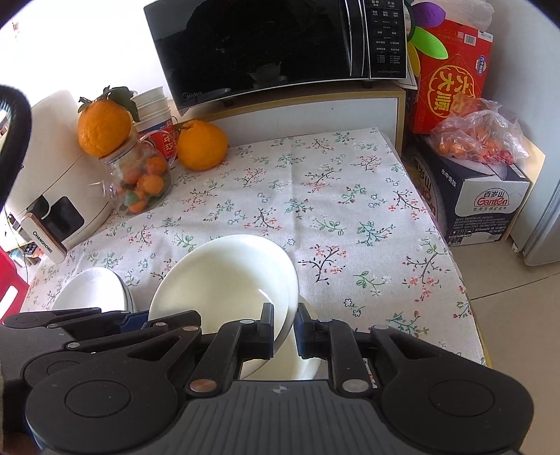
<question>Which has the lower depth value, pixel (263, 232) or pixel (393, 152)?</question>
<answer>pixel (263, 232)</answer>
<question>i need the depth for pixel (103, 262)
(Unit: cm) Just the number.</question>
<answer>36.0</answer>
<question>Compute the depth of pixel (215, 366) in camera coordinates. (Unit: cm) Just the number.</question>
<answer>6.4</answer>
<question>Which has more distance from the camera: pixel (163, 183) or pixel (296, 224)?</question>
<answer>pixel (163, 183)</answer>
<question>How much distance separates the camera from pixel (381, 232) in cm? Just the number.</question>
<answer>30.7</answer>
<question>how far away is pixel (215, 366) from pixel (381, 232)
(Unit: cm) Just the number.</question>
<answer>28.6</answer>
